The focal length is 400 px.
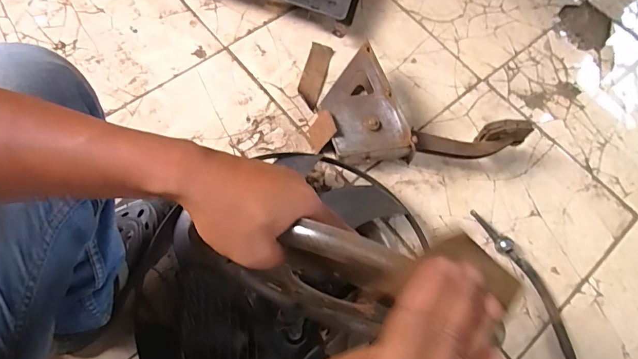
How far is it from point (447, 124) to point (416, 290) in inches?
24.99

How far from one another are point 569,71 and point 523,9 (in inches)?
7.37

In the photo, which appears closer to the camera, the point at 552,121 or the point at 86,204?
the point at 86,204

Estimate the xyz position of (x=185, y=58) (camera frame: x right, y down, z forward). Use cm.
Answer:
(-27.9, -25.4, 82.2)

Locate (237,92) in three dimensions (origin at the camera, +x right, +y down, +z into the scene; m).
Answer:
(-0.168, -0.180, 0.811)

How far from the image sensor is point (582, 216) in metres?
0.778

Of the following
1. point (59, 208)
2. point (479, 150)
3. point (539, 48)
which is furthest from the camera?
point (539, 48)

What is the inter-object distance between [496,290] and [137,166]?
25.6 cm

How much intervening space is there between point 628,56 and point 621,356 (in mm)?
643

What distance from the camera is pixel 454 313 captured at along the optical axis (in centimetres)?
26.3

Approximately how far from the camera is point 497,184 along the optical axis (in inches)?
31.20

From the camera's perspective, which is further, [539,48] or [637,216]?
[539,48]

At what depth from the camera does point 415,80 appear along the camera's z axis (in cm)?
86.6

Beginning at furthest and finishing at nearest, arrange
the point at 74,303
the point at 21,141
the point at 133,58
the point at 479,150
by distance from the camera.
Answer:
the point at 133,58
the point at 479,150
the point at 74,303
the point at 21,141

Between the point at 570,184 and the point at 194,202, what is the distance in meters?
0.786

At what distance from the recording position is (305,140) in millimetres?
798

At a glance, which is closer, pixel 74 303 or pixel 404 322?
pixel 404 322

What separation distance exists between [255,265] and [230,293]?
0.950ft

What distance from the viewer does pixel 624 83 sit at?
890 mm

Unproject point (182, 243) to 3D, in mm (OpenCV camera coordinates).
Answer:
(-234, 109, 683)

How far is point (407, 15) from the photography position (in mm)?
923

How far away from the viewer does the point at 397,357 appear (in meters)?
0.244

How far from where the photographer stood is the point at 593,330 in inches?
28.05
